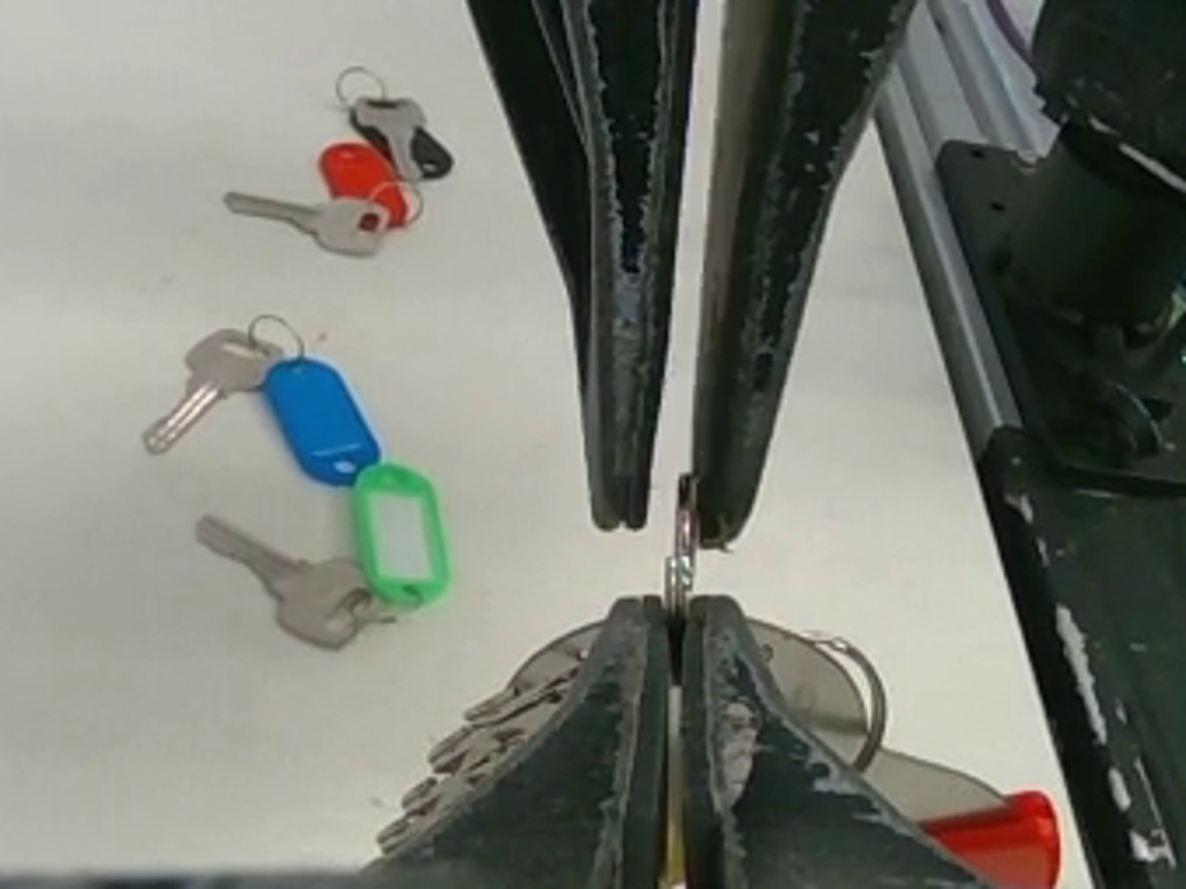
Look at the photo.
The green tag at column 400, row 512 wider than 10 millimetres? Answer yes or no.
yes
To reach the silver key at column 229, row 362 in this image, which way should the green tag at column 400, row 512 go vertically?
up
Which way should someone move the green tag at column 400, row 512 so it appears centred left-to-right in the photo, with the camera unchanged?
right
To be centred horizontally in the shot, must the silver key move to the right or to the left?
right
